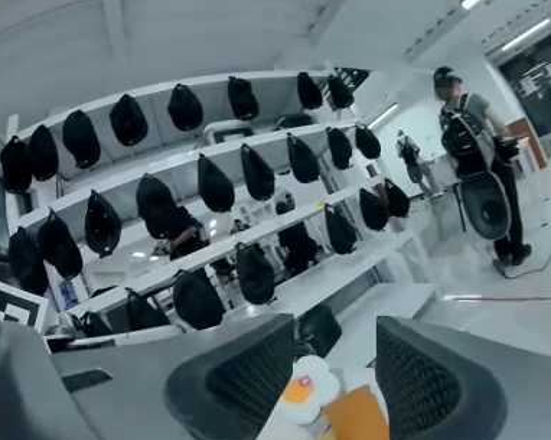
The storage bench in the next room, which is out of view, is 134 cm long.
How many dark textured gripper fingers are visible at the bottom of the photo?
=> Two
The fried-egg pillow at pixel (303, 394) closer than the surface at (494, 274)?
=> Yes.
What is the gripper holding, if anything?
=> The gripper's jaws are open and it does not appear to be holding anything.
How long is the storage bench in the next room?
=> The storage bench in the next room is 134 cm long.
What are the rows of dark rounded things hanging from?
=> The white shelves
